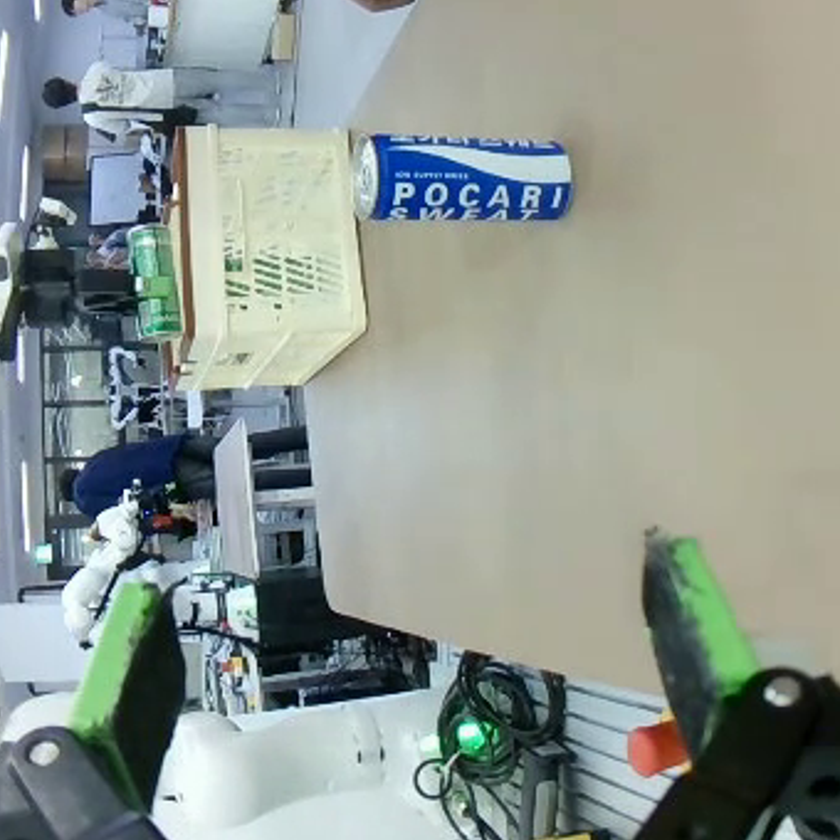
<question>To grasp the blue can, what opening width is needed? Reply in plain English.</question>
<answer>Looks like 4.8cm.</answer>
